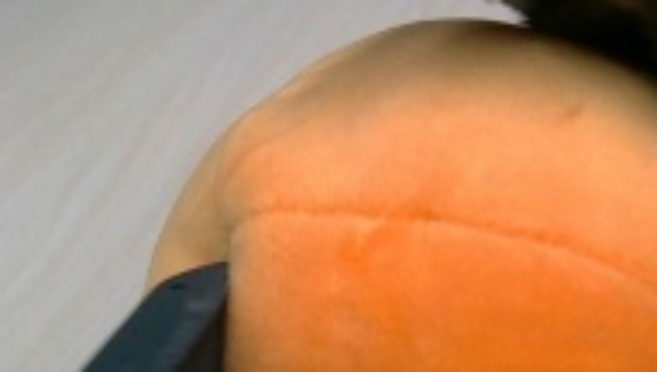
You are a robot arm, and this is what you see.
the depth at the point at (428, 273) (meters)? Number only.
0.073
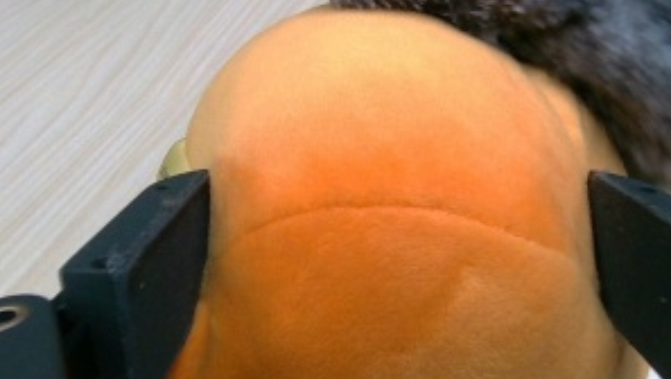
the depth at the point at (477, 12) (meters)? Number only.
0.112
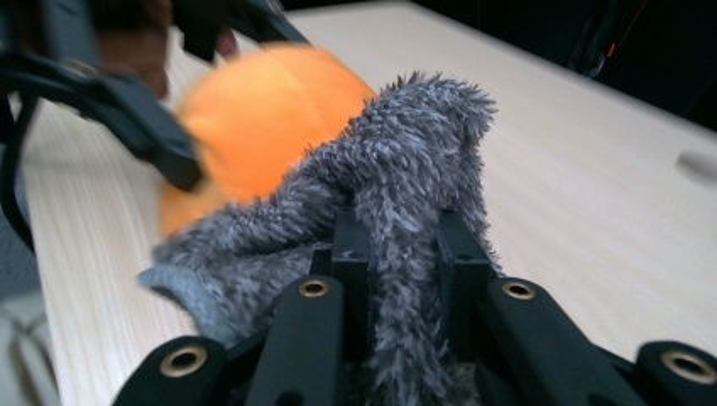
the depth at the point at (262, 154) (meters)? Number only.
0.124
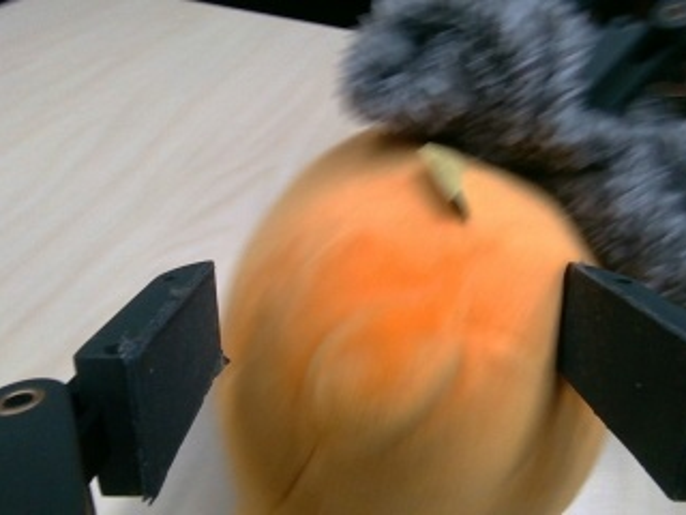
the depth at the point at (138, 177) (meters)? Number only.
0.279
